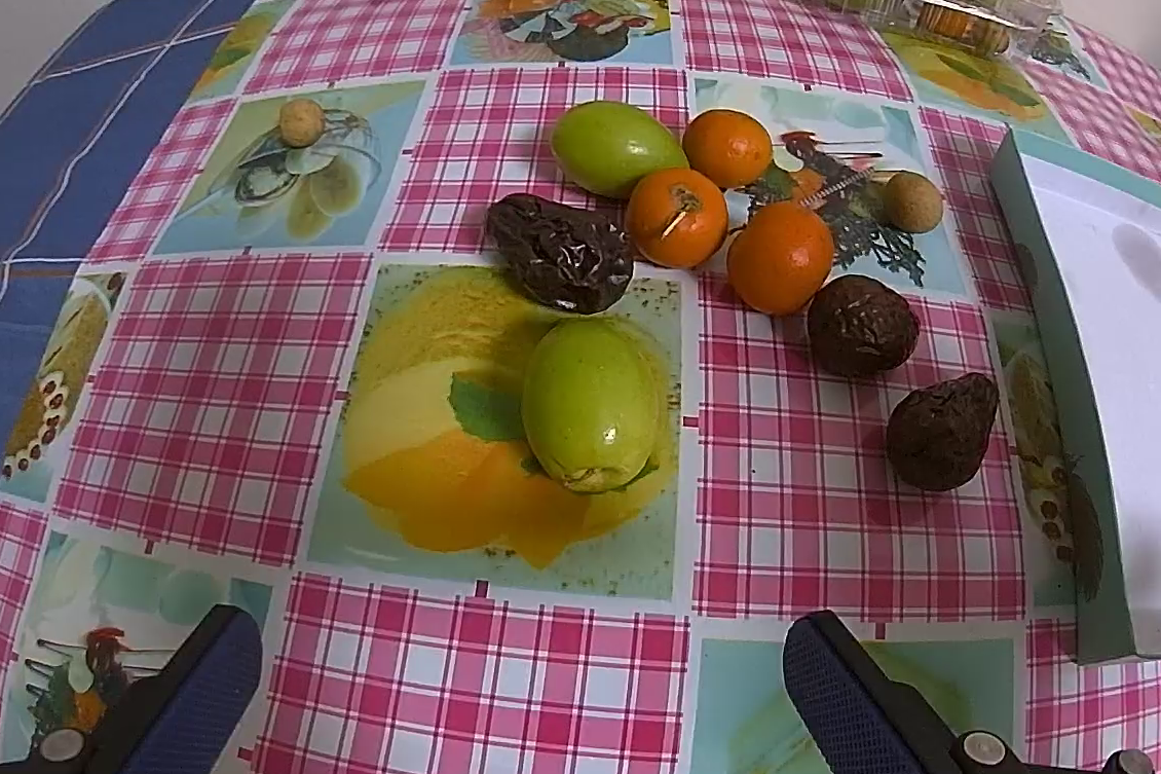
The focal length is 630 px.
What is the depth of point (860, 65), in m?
0.258
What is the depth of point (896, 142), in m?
0.239
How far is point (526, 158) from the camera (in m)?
0.252
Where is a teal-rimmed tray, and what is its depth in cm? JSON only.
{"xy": [1052, 361], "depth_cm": 17.7}
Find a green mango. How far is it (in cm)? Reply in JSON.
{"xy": [592, 404], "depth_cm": 16.7}
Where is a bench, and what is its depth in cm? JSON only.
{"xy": [466, 751], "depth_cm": 15.9}
